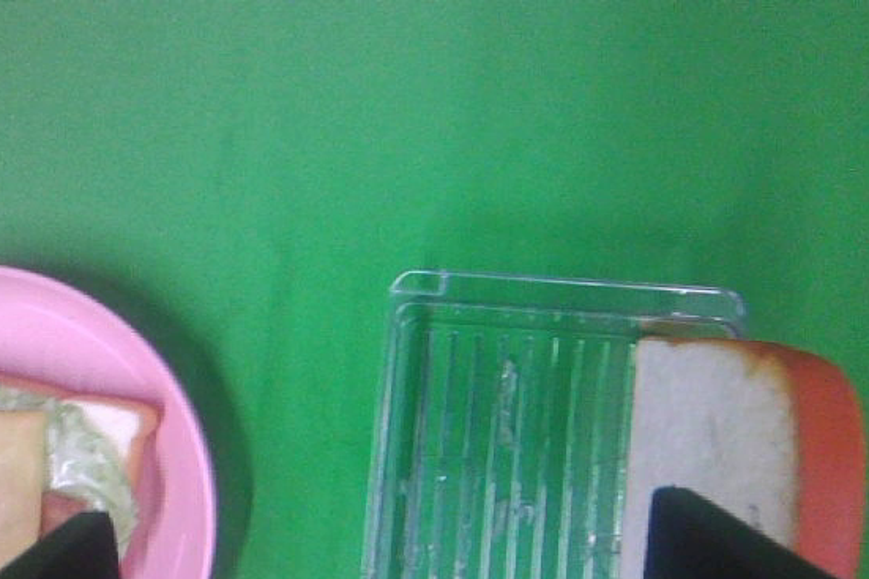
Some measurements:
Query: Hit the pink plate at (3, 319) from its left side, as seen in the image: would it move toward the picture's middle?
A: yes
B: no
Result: A
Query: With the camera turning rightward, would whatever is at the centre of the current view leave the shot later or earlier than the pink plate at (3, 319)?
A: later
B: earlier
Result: A
